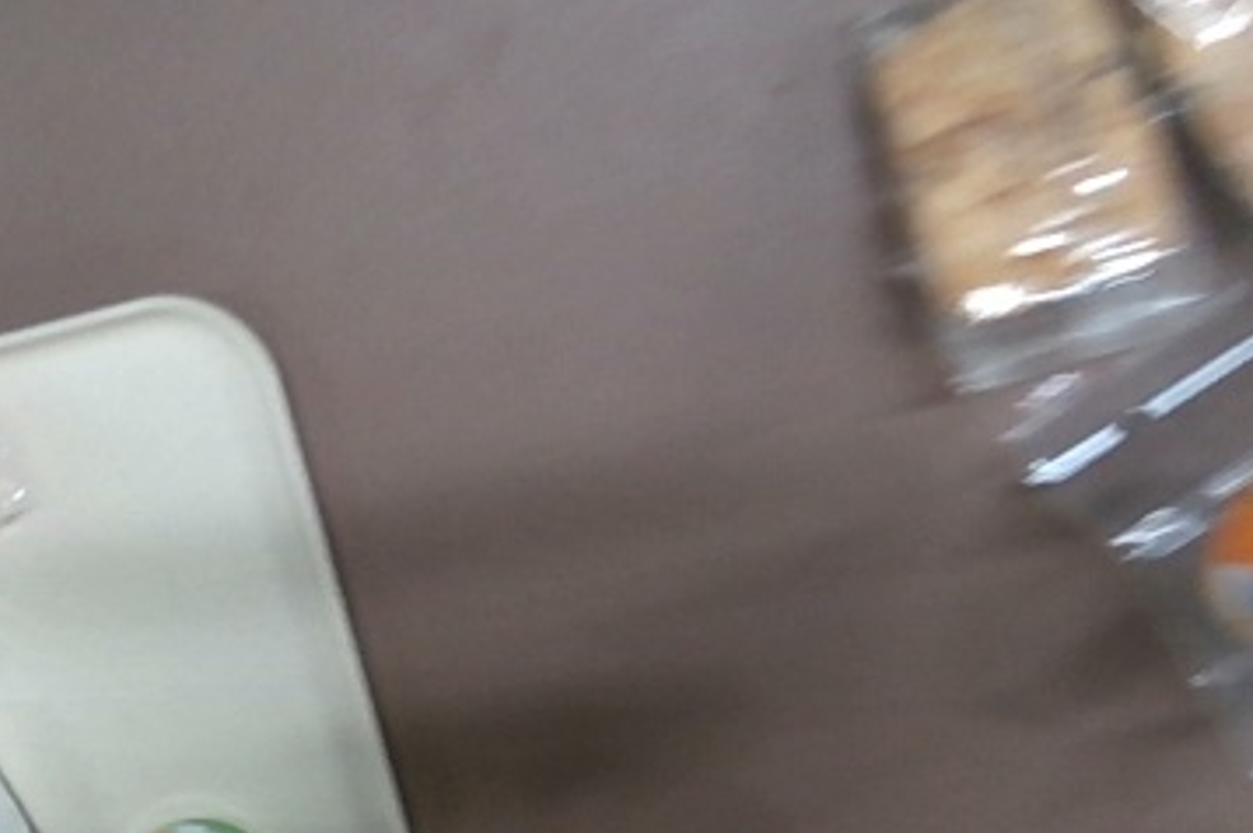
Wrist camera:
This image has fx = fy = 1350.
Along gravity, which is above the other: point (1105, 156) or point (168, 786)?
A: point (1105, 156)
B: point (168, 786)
A
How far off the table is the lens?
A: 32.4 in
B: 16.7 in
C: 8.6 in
B
